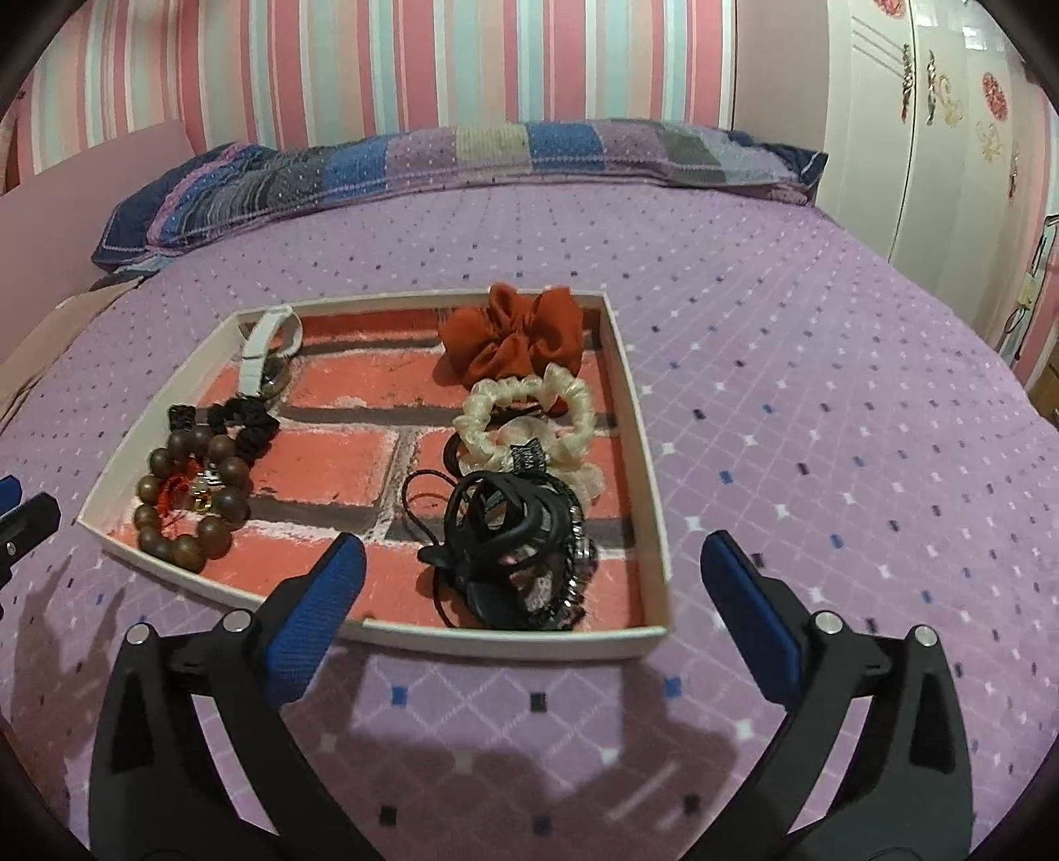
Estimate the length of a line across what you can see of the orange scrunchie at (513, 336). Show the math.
True span ≈ 8.5 cm
Opposite edges: (442, 340), (582, 323)
Span in the image = √((582 − 442)² + (340 − 323)²) = 141 px
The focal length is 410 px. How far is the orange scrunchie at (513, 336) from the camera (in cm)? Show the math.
Depth = focal length × true span ÷ span in the image = 410 × 8.5 ÷ 141 = 24.7 cm
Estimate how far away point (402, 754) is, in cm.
10.7
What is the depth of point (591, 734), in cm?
11.6
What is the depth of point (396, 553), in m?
0.174
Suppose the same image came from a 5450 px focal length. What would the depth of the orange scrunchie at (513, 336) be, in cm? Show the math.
Depth = focal length × true span ÷ span in the image = 5450 × 8.5 ÷ 141 = 328.5 cm
